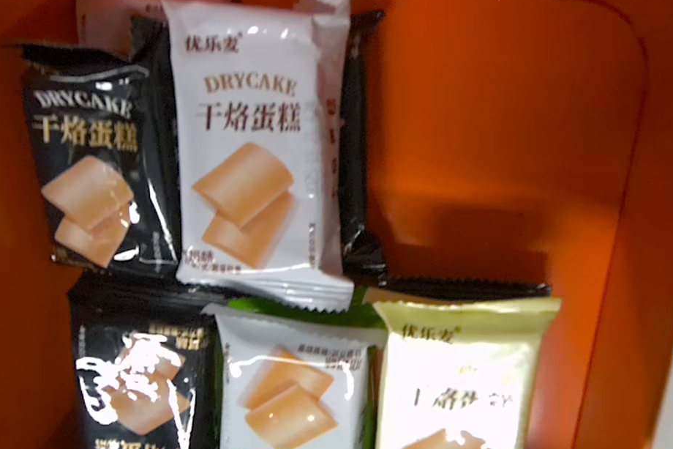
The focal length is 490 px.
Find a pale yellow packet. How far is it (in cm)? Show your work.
Pixel: (454, 419)
Opposite edges: (379, 405), (526, 426)
Size in the image = sqrt((526 - 379)^2 + (426 - 405)^2) = 148 px
Actual size: about 4.3 cm
Distance from the camera = focal length * actual size / size in the image = 490 * 4.3 / 148 = 14.2 cm
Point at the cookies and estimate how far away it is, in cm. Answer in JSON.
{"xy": [252, 145], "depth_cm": 13.8}
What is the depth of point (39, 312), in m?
0.153
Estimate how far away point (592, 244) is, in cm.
16.1
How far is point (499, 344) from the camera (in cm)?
14.1
